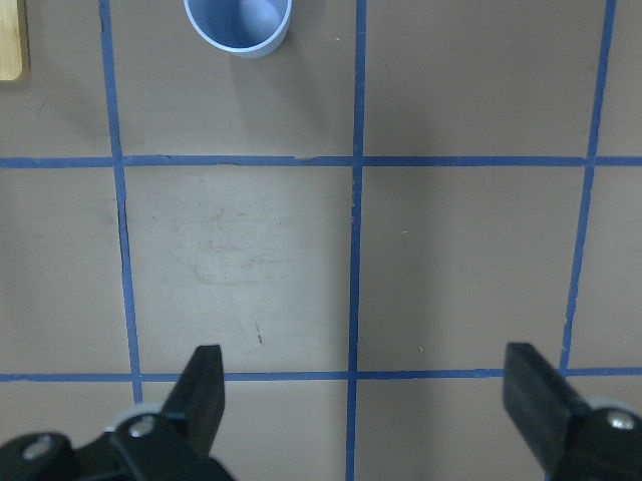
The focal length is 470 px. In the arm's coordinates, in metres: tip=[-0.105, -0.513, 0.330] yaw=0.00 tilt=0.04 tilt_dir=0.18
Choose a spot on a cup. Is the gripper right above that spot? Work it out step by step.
Cup: at (248, 29)
Going straight down, the gripper lands at: (333, 213)
Error right in the picture ≈ -0.078 m
Error up in the picture ≈ 0.178 m
Picture right, in the arm's axes = (cos(yaw), sin(yaw)) = (cos(0.00), sin(0.00)) = (1.000, 0.000)
Picture up, in the arm's axes = (-sin(yaw), cos(yaw)) = (0.000, 1.000)
Move = error right × picture right + error up × picture up = -0.078 × (1.000, 0.000) + 0.178 × (0.000, 1.000) = (-0.078, 0.178) m
Target = tip + move = (-0.105, -0.513) + (-0.078, 0.178) = (-0.183, -0.335) m
Distance to move = √((-0.078)² + 0.178²) = 0.194 m
Lined up (within 0.02 m)? 0.194 ≥ 0.02, so no
